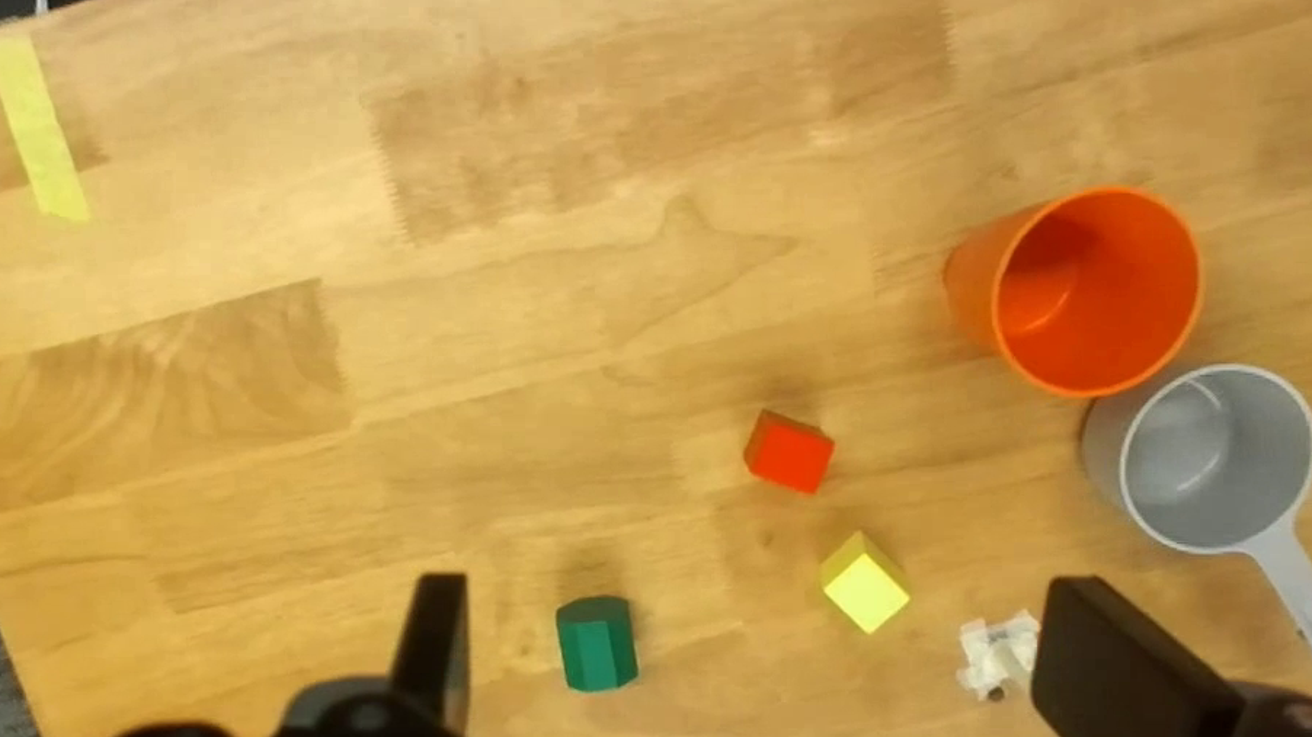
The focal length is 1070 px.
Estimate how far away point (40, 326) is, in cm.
53.9
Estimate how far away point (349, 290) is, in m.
0.528
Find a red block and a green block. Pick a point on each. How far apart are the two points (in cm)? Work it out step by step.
Red block: at (790, 449), depth ≈ 50.5 cm
Green block: at (589, 619), depth ≈ 53.0 cm
Gap across the image ≈ 12.6 cm
Depth gap = 53.0 - 50.5 = 2.5 cm
Total distance = sqrt(gap across the image^2 + depth gap^2) = sqrt(12.6^2 + 2.5^2) = 12.8 cm
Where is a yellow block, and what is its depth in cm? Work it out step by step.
Location: (861, 580)
Edges: (834, 554), (894, 614)
Span in the image = sqrt((894 - 834)^2 + (614 - 554)^2) = 85 px
True span ≈ 4.1 cm
Depth = focal length * true span / span in the image = 1070 * 4.1 / 85 = 51.6 cm
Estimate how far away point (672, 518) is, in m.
0.551
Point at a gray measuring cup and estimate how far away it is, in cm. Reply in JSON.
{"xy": [1197, 445], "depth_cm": 52.8}
